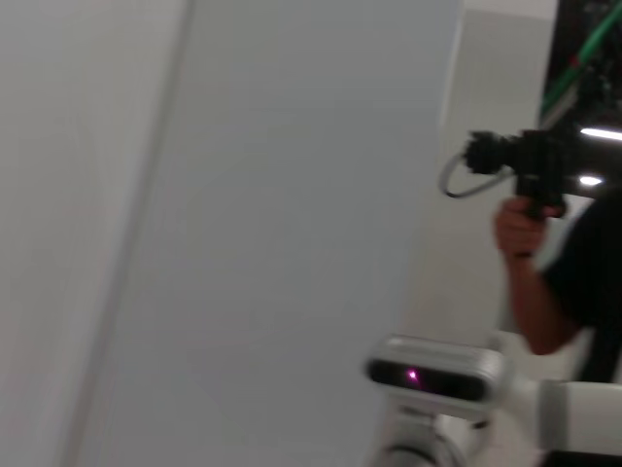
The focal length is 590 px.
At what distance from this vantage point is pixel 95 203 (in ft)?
2.250

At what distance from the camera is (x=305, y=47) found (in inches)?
29.33

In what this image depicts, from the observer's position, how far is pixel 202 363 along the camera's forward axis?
0.743 meters

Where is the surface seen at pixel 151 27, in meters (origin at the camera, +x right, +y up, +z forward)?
(-0.184, 0.250, 0.716)

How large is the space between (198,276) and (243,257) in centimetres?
6.2

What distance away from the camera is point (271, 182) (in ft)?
2.447

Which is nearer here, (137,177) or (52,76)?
(52,76)

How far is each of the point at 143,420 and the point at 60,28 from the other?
1.530ft

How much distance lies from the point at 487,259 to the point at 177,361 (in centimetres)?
78.3

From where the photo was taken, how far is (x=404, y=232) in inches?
27.99

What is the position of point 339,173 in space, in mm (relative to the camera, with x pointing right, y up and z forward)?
(43, 78, 733)

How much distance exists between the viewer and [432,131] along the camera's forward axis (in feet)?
2.334

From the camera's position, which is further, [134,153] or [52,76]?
[134,153]

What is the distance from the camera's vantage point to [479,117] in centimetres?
135.5

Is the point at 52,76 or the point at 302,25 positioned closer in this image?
the point at 52,76

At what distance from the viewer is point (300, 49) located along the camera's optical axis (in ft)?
2.449

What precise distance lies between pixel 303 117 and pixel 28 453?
507 mm

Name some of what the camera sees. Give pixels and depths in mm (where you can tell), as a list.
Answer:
- pale wall (242, 195): 749 mm
- person (545, 283)
